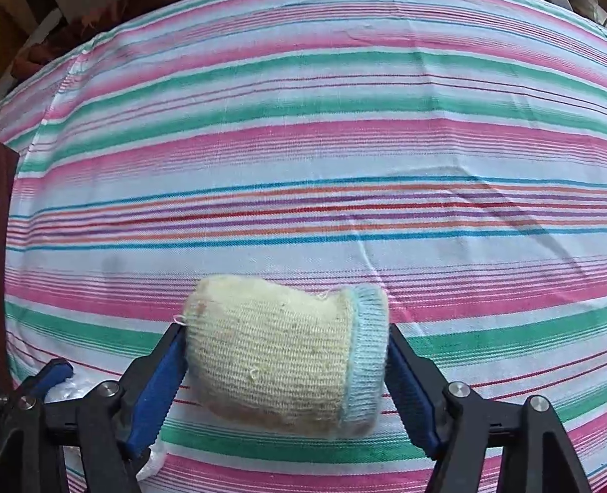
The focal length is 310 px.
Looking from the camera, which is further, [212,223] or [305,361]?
[212,223]

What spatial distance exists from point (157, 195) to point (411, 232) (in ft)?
0.459

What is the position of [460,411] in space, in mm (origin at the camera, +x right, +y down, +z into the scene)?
(43, 44, 65)

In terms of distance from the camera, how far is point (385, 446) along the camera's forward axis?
0.360 ft

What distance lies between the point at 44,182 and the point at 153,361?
0.742 ft

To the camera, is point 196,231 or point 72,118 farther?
point 72,118

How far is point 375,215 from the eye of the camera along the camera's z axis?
0.144 meters

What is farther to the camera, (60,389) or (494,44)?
(494,44)

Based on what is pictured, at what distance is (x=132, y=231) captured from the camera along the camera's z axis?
15.7 cm

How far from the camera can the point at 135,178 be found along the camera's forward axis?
169 millimetres

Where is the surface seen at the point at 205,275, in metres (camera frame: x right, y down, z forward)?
(-0.048, 0.014, 0.144)

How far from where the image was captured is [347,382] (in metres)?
0.087

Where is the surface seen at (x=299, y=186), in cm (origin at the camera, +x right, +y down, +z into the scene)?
(-0.2, -3.0, 15.3)

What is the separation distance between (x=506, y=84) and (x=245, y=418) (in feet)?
0.804

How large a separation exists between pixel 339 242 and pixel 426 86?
0.389ft

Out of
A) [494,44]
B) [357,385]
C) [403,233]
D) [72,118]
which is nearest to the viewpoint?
[357,385]

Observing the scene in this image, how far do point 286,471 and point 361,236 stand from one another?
11.5cm

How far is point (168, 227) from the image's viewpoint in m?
0.155

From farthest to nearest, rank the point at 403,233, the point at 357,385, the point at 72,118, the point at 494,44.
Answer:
the point at 72,118 > the point at 494,44 > the point at 403,233 > the point at 357,385

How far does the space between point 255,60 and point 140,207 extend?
129 mm

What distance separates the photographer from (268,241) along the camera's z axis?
0.479 feet

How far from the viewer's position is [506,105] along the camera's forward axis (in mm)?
153

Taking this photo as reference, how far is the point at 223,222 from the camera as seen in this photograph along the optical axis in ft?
0.498
